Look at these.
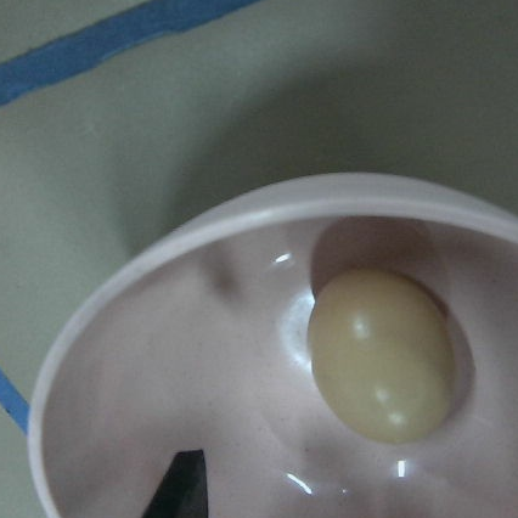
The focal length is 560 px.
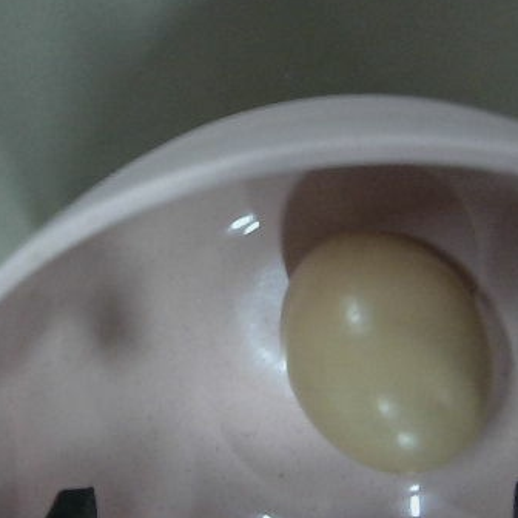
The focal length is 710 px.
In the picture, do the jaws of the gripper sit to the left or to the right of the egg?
left
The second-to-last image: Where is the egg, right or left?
right
